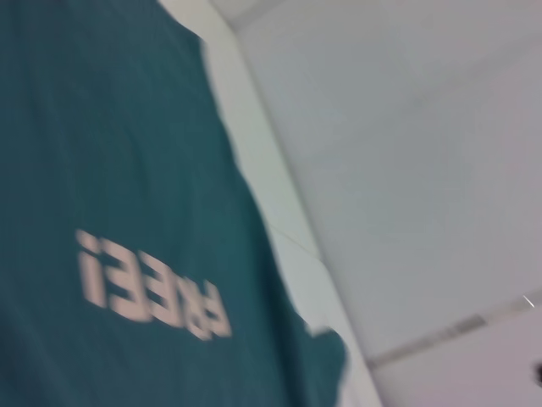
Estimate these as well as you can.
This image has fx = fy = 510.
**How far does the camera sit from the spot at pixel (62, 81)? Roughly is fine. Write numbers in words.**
forty centimetres

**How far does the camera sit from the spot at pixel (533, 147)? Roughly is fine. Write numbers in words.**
eighty-six centimetres

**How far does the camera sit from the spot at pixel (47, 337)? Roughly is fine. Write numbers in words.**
twenty-six centimetres

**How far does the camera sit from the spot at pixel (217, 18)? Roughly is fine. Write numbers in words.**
one hundred ten centimetres

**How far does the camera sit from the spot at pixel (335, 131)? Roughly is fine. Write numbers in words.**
one hundred two centimetres

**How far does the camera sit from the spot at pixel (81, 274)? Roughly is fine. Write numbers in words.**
thirty-one centimetres

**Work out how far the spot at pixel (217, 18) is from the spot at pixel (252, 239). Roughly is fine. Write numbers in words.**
sixty-five centimetres

